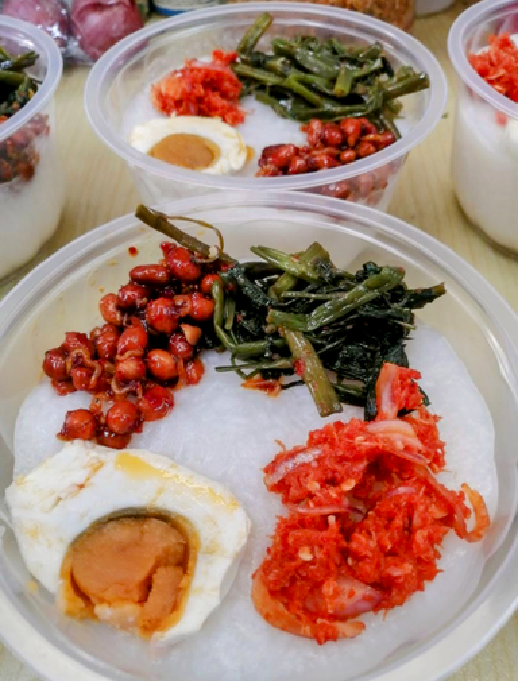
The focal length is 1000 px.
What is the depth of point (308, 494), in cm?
23.3
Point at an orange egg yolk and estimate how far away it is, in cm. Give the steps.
Pixel: (127, 573)
Opposite edges: (62, 588), (188, 560)
Size in pixels = sqrt((188 - 62)**2 + (588 - 560)**2) = 129 px
Physical size ~ 2.9 cm
Depth = focal length * physical size / size in pixels = 1000 * 2.9 / 129 = 22.5 cm
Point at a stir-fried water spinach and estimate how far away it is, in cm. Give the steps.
Pixel: (309, 318)
Opposite edges: (136, 216), (406, 356)
Size in pixels = sqrt((406 - 136)**2 + (356 - 216)**2) = 304 px
Physical size ~ 8.2 cm
Depth = focal length * physical size / size in pixels = 1000 * 8.2 / 304 = 27.0 cm
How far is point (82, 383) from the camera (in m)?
0.267
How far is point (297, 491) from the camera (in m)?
0.234
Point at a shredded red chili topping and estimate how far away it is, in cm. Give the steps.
Pixel: (360, 518)
Opposite edges: (290, 631), (417, 372)
Size in pixels = sqrt((417 - 290)**2 + (631 - 372)**2) = 288 px
Physical size ~ 6.6 cm
Depth = focal length * physical size / size in pixels = 1000 * 6.6 / 288 = 22.9 cm
